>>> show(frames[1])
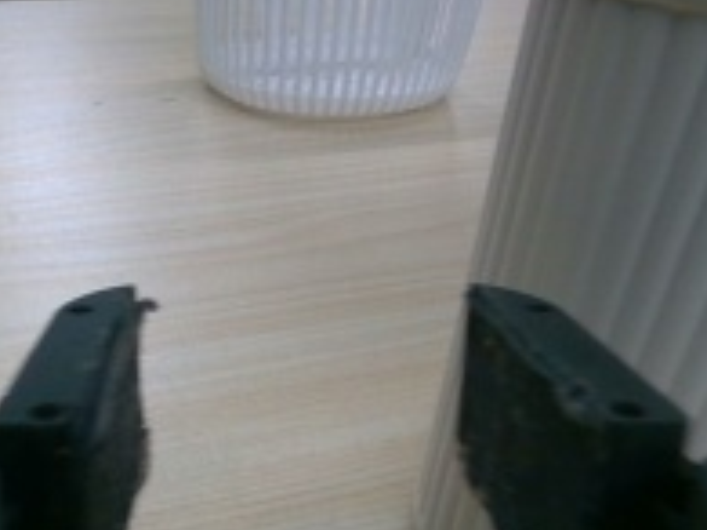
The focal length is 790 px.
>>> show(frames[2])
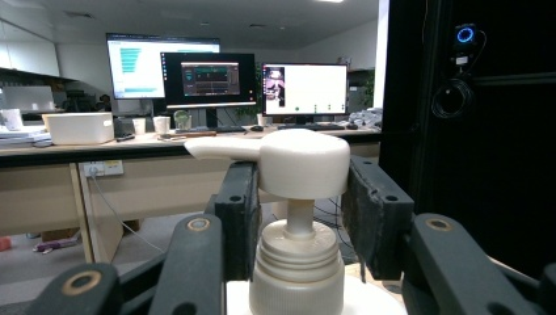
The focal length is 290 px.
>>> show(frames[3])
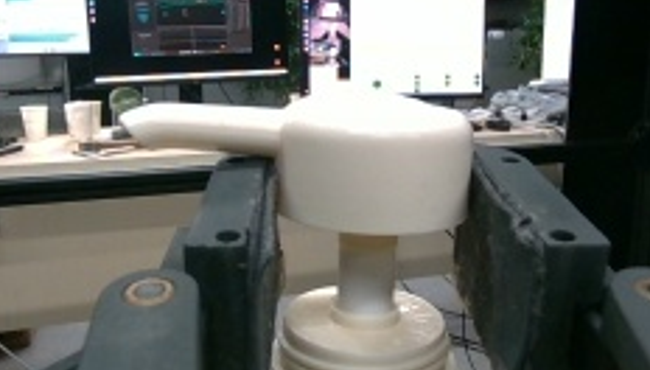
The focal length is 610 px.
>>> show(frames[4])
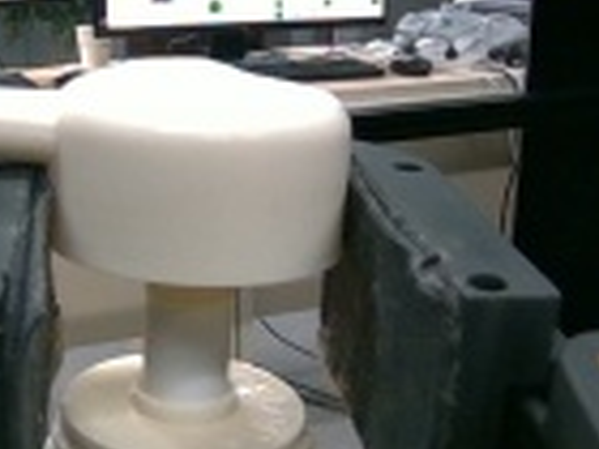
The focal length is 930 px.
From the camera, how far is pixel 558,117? The depth of pixel 558,117 is 129.0 cm.
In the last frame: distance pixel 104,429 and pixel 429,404 A string stretched from pixel 104,429 to pixel 429,404 would measure 3.3 cm.
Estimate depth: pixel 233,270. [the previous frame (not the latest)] Looking through the camera, pixel 233,270 is about 7.5 cm away.
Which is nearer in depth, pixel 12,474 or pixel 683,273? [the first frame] Weighing pixel 12,474 against pixel 683,273 for camera distance, the nearer is pixel 12,474.
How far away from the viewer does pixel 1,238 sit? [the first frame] Looking through the camera, pixel 1,238 is about 24.7 cm away.
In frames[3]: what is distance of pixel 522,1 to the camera Measured from the camera, pixel 522,1 is 498.0 cm away.
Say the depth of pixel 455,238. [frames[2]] Along the camera's viewing axis, pixel 455,238 is 6.5 cm out.
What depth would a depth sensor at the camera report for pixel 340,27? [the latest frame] From where the picture was taken, pixel 340,27 is about 189.1 cm away.
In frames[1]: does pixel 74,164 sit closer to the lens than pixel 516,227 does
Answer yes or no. no
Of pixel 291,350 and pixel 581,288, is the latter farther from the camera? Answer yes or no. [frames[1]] no
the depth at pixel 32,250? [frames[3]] The distance between the lens and pixel 32,250 is 145.3 cm.
